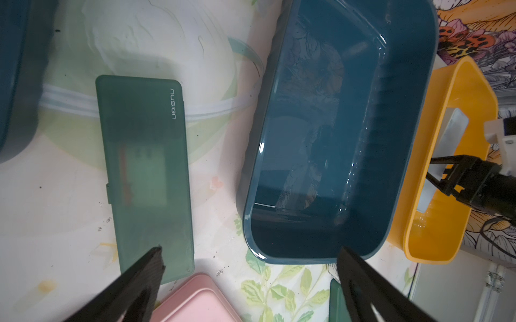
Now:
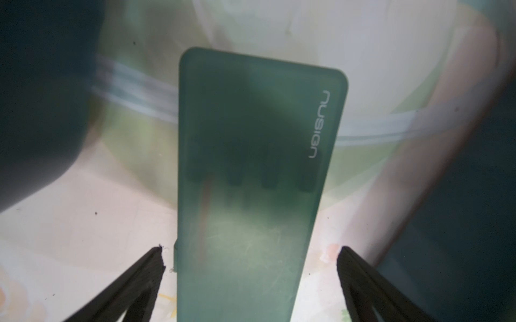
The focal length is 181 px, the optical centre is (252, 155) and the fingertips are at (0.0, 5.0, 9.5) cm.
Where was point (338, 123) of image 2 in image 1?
[183, 102]
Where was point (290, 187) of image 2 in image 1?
[169, 137]
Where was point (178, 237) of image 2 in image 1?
[109, 180]
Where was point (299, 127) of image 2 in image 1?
[164, 106]
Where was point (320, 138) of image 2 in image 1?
[175, 109]
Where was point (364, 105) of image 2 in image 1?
[205, 97]
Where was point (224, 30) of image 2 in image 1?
[120, 66]
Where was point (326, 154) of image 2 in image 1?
[181, 117]
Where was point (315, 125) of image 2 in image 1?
[171, 103]
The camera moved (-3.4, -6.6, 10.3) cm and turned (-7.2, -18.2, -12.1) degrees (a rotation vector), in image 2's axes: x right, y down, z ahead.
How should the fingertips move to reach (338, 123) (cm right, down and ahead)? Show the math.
In image 1: (183, 102)
Lens distortion: small
Corrected for the turn = (183, 102) rotated by (7.2, 18.2, 12.1) degrees = (256, 73)
Shift in x = 256 - 338 = -82 px
Pixels from centre = 256 - 252 = 4 px
Depth = (focal length * move right - pixels from centre * move ahead) / shift = (181 * (-3.4) - 4 * 10.3) / (-82) = (-615.4 - 41.2) / (-82) = -656.6 / (-82) = 8.0 cm
Right of the camera = (x - centre x) * depth / focal length = (338 - 252) * 8.0 / 181 = 3.8 cm
Down from the camera = (y - centre y) * depth / focal length = (123 - 155) * 8.0 / 181 = -1.4 cm
From the fingertips = (right, down, depth) - fingertips = (3.8, -1.4, 8.0) - (0.0, 5.0, 9.5) = (3.8, -6.4, -1.5) cm
Would the fingertips close on that exact spot? no
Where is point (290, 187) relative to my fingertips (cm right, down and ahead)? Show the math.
In image 1: (169, 137)
Lens distortion: small
Corrected for the turn = (169, 137) rotated by (7.2, 18.2, 12.1) degrees = (238, 106)
Shift in y = 106 - 187 = -81 px
Pixels from centre = 106 - 155 = -49 px
Depth = (focal length * move down - pixels from centre * move ahead) / shift = (181 * (-6.6) - (-49) * 10.3) / (-81) = (-1194.6 - (-504.7)) / (-81) = -689.9 / (-81) = 8.5 cm
Right of the camera = (x - centre x) * depth / focal length = (290 - 252) * 8.5 / 181 = 1.8 cm
Down from the camera = (y - centre y) * depth / focal length = (187 - 155) * 8.5 / 181 = 1.5 cm
From the fingertips = (right, down, depth) - fingertips = (1.8, 1.5, 8.5) - (0.0, 5.0, 9.5) = (1.8, -3.5, -1.0) cm
Would the fingertips close on that exact spot? no
